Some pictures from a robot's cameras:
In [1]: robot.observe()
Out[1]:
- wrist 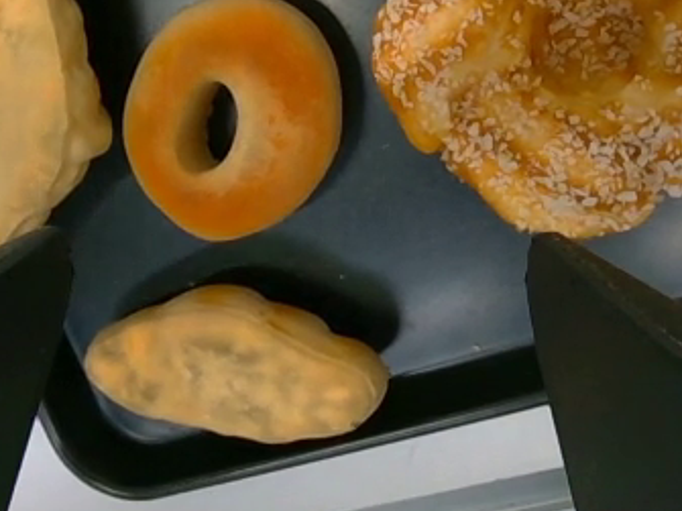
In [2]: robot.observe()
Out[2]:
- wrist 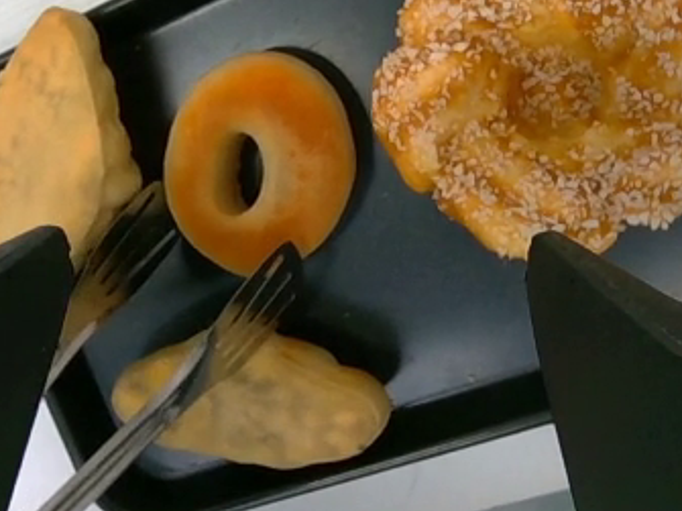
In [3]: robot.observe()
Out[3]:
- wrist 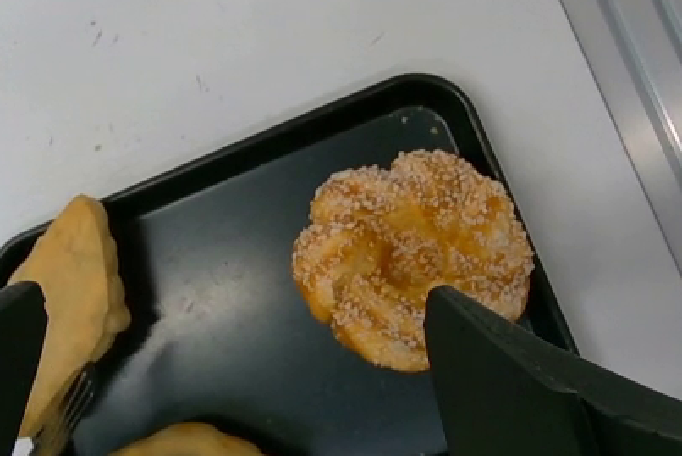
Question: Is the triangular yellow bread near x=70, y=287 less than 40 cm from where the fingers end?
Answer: Yes

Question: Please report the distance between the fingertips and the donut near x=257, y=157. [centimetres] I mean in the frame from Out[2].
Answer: 20.8

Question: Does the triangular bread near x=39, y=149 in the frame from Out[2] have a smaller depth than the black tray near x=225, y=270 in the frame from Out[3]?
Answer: Yes

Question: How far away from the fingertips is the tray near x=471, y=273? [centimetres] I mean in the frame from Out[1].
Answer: 19.0

